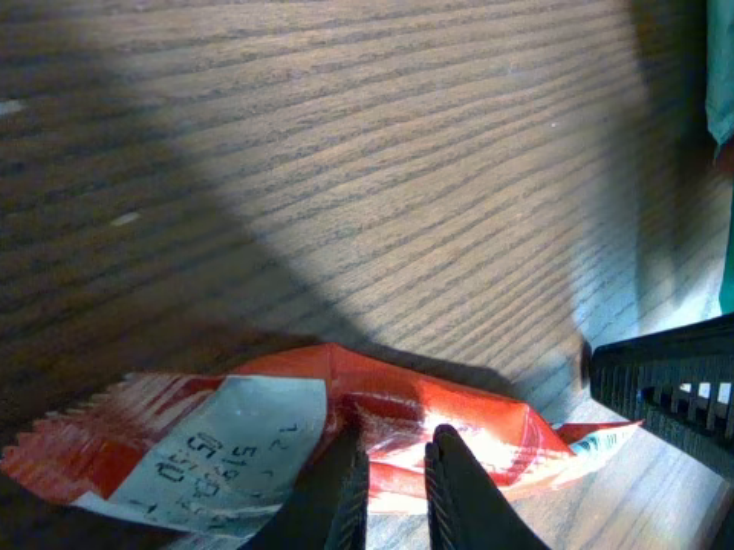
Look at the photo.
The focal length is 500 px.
What's the z-distance of the point at (539, 232) from the camera? -> 13.3 cm.
Estimate depth: the point at (11, 477). -> 6.4 cm.
Checking: how far is the point at (9, 323) from my camera right now? -> 6.2 cm.
Estimate the distance between the camera and the point at (497, 40). -> 11.2 cm.
If you stretched a string from the point at (465, 89) straight to the point at (11, 477), how long would it be? -> 10.3 cm.
In this photo, does the point at (45, 177) lie less than 10 cm from the point the shot was taken from? Answer yes or no. -> Yes.
How much extra distance from the camera does the point at (465, 89) have compared with the point at (272, 289)? -> 2.3 cm.
